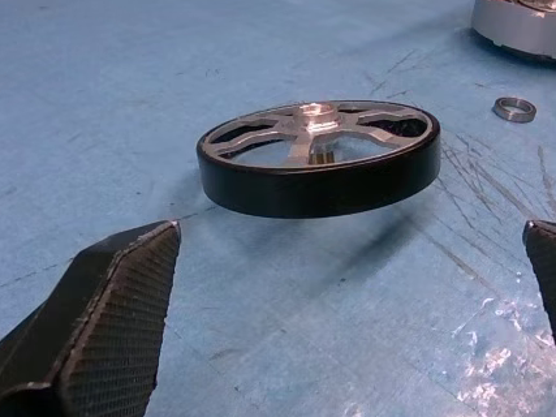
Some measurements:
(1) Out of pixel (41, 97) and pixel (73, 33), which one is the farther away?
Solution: pixel (73, 33)
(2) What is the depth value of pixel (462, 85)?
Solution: about 27.6cm
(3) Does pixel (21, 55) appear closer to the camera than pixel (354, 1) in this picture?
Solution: yes
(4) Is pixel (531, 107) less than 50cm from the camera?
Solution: yes
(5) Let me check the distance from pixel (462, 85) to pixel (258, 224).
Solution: about 16.3cm
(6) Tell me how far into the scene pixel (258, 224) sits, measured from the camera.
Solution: about 18.0cm
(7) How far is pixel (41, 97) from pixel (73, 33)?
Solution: about 8.2cm
